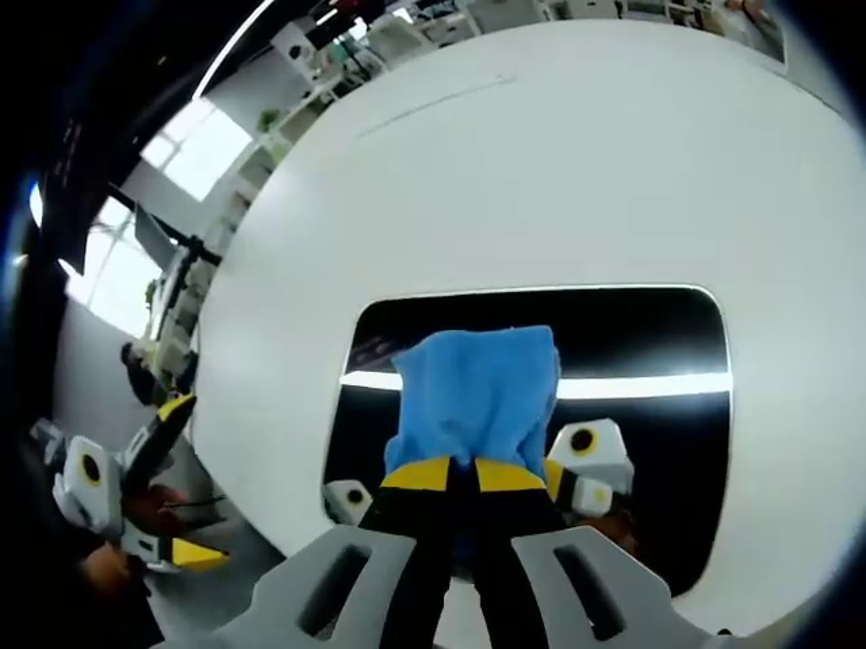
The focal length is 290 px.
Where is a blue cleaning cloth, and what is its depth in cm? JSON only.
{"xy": [479, 391], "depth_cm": 11.2}
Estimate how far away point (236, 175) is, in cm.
293.6
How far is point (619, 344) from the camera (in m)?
0.121
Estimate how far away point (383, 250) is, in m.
0.232
